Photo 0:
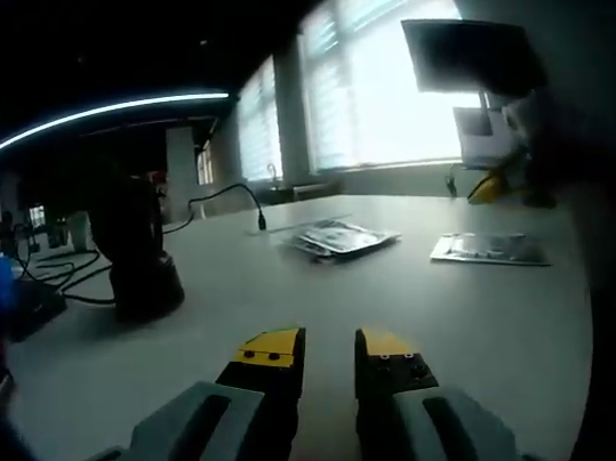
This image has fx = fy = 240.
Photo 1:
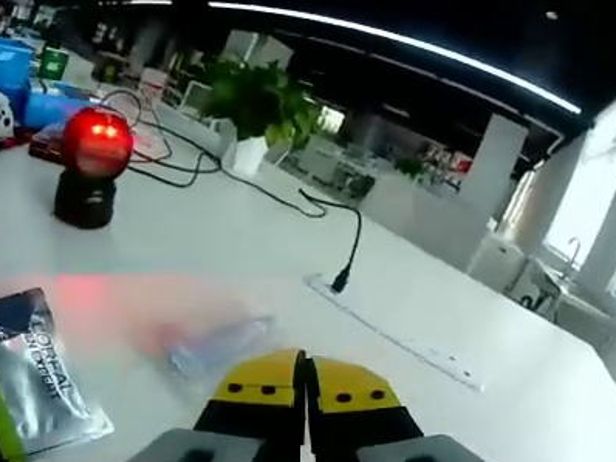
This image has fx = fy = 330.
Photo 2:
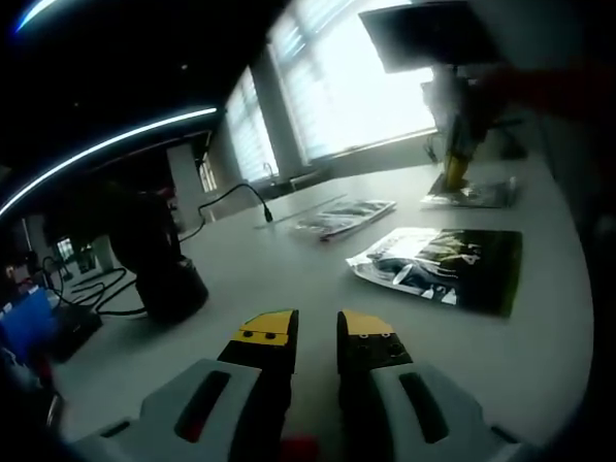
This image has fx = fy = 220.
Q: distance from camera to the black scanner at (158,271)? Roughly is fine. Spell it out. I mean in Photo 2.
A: nineteen centimetres
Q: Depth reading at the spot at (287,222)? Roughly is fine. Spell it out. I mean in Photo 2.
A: fifty-six centimetres
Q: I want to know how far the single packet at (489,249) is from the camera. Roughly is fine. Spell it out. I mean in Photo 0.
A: twenty-eight centimetres
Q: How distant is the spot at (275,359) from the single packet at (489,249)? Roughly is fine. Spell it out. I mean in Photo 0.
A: thirty-four centimetres
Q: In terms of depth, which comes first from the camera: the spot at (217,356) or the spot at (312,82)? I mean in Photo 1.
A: the spot at (217,356)
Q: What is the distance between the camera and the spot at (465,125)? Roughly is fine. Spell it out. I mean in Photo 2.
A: twenty-four centimetres
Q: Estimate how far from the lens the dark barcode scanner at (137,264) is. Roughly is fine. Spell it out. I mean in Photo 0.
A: twenty centimetres
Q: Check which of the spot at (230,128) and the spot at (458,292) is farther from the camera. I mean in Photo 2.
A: the spot at (230,128)
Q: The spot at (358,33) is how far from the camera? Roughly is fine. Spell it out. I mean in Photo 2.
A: one hundred twelve centimetres
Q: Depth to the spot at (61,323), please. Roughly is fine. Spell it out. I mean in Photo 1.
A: twenty centimetres
